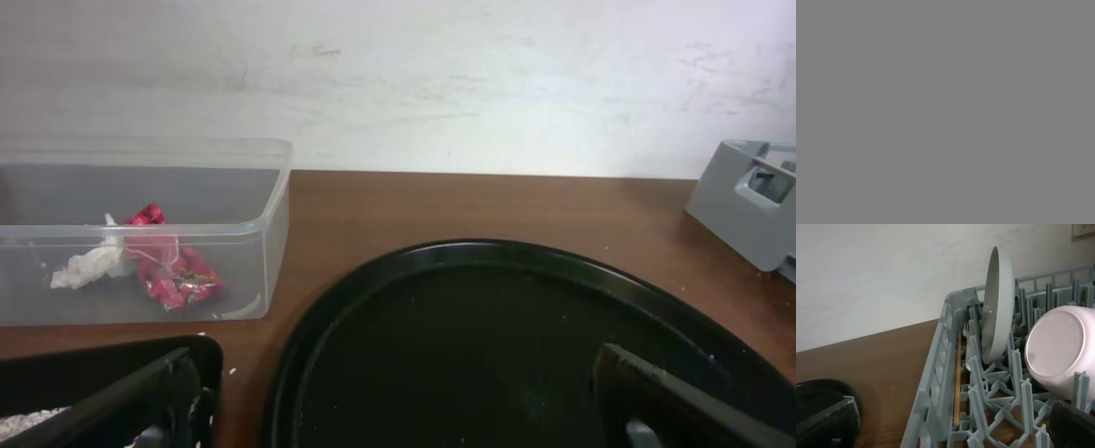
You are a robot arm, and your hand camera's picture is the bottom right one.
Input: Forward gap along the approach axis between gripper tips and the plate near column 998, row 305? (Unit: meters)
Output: Depth-wise, along the approach, the plate near column 998, row 305 lies in front of the fingers by 0.162 meters.
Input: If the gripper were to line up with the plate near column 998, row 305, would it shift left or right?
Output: The side of the gripper that the plate near column 998, row 305 is on is the right.
